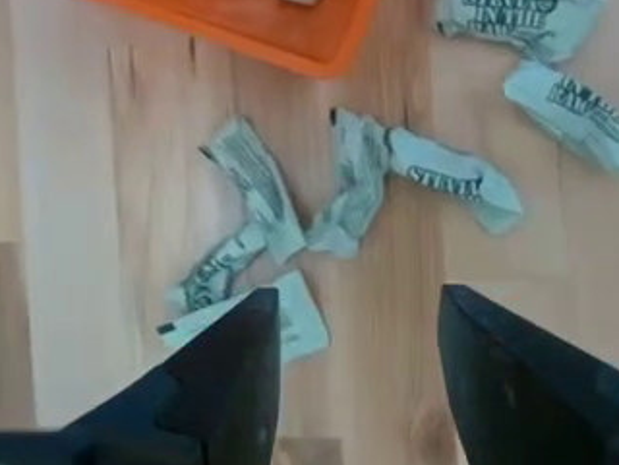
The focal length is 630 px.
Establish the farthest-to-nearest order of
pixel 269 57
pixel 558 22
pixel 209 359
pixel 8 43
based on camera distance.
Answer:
pixel 8 43, pixel 558 22, pixel 269 57, pixel 209 359

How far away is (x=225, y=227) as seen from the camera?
0.828ft

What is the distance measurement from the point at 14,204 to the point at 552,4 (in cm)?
23.0

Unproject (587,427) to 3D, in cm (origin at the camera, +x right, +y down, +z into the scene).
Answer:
(2.8, 1.9, 6.3)

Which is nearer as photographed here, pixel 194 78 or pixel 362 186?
pixel 362 186

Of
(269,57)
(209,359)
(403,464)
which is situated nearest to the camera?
(209,359)

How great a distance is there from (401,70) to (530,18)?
5.0 centimetres

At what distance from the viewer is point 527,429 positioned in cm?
7.5

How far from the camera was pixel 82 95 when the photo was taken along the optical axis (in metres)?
0.26

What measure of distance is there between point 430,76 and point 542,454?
186 mm

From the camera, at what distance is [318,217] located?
23.7 cm

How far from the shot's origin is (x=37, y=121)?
10.43 inches

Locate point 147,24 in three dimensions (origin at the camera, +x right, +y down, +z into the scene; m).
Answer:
(-0.067, -0.086, 0.255)

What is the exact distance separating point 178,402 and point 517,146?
0.20 m

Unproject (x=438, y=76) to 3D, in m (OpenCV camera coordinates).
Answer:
(0.049, -0.059, 0.236)

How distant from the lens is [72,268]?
26.5cm

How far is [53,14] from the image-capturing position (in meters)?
0.26

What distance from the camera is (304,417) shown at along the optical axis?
250 mm

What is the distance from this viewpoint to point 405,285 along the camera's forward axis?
24.1 cm

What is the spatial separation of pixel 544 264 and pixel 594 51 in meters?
0.08

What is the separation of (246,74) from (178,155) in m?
0.04

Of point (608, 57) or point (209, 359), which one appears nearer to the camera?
point (209, 359)
